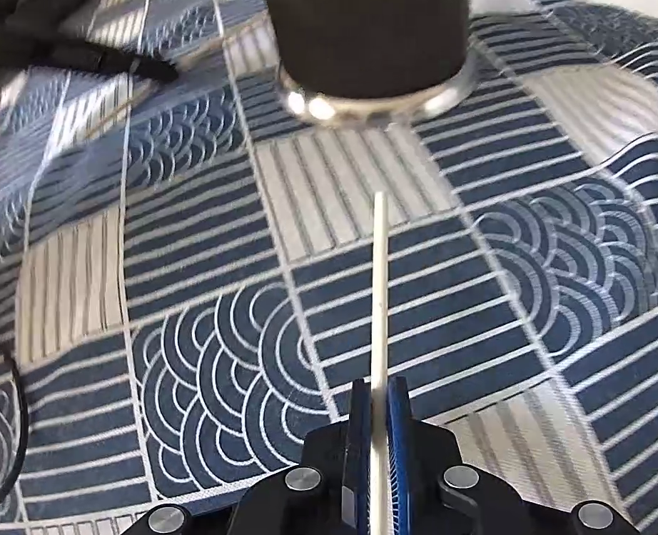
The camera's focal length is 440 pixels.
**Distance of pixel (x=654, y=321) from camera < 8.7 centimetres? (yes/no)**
No.

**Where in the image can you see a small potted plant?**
I can't find the small potted plant in this picture.

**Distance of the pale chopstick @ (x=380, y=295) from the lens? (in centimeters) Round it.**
14 centimetres.

